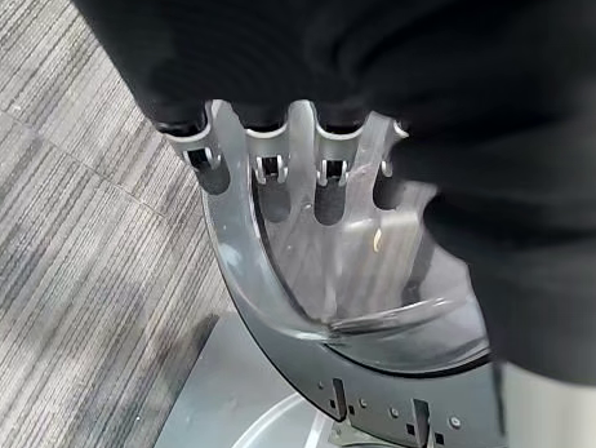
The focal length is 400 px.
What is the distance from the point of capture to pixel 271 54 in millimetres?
69

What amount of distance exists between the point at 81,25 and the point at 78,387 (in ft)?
1.620

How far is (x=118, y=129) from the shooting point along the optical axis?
60.2cm

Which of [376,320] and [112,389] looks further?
[112,389]

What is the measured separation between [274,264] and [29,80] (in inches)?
17.46

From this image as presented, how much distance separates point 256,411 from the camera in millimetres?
459

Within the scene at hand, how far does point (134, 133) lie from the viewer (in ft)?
2.024

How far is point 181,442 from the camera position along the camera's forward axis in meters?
0.515

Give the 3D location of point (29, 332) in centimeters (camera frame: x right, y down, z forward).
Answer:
(-33.9, 13.8, 50.2)

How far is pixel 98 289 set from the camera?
560 millimetres

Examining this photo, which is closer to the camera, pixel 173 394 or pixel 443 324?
pixel 443 324

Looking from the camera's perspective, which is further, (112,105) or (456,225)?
(112,105)

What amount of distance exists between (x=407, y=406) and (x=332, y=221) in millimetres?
205

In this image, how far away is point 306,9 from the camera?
0.059 meters

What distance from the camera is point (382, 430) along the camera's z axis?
32.9cm

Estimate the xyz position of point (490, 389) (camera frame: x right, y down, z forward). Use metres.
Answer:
(0.129, 0.111, 0.255)

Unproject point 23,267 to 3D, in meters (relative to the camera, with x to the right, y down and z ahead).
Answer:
(-0.344, 0.057, 0.509)

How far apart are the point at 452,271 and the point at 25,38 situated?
58.5cm

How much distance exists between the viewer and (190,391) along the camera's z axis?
22.09 inches

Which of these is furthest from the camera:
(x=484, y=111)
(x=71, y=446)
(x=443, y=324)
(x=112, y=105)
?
(x=112, y=105)

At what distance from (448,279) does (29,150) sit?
52.7cm

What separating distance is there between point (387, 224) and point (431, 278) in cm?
5.1

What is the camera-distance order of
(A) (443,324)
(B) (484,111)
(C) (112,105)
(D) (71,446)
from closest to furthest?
(B) (484,111)
(A) (443,324)
(D) (71,446)
(C) (112,105)
